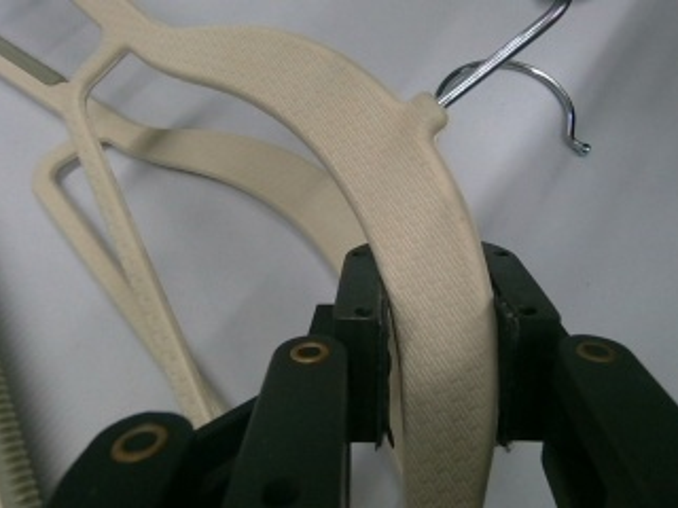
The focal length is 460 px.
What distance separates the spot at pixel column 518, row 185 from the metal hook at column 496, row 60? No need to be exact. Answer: 2 in
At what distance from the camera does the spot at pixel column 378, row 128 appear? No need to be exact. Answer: 3 in
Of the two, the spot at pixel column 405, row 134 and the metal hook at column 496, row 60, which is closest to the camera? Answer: The spot at pixel column 405, row 134
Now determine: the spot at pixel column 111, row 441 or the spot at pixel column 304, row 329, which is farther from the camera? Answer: The spot at pixel column 304, row 329
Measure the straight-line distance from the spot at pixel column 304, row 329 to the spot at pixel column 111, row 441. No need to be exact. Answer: 3 in
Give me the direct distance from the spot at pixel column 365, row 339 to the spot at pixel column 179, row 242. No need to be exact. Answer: 4 in
